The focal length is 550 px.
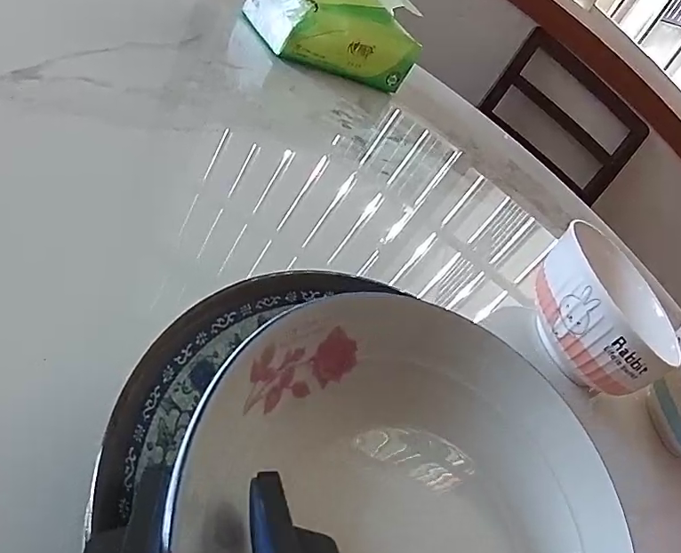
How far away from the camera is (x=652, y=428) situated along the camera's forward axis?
1.212 feet

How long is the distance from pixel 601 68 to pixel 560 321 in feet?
3.295

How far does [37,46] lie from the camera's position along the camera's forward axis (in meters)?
0.269

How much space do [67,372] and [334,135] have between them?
263 millimetres

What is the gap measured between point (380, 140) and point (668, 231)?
3.651 feet

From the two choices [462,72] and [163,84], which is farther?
[462,72]

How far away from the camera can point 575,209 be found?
627mm

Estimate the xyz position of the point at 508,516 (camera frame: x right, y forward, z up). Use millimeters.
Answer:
(66, 182, -85)

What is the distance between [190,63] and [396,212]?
16.7 cm

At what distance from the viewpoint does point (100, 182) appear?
217 mm

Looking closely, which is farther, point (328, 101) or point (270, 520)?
point (328, 101)

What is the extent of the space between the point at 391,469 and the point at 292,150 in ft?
0.695

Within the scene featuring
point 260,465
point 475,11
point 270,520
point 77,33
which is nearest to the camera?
point 270,520

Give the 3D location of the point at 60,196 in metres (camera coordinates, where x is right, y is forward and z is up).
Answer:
(-0.111, 0.199, 0.035)

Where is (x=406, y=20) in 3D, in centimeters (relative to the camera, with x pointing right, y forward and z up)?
(17.1, 111.7, 56.6)

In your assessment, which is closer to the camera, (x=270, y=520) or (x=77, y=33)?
(x=270, y=520)

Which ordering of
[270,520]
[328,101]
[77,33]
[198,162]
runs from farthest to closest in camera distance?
[328,101] > [77,33] > [198,162] > [270,520]

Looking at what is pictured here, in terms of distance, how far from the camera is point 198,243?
0.223 meters

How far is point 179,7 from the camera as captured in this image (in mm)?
413

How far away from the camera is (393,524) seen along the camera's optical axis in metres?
0.155

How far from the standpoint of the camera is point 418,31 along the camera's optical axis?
1123mm

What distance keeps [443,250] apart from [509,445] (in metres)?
0.166

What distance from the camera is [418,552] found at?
154 mm
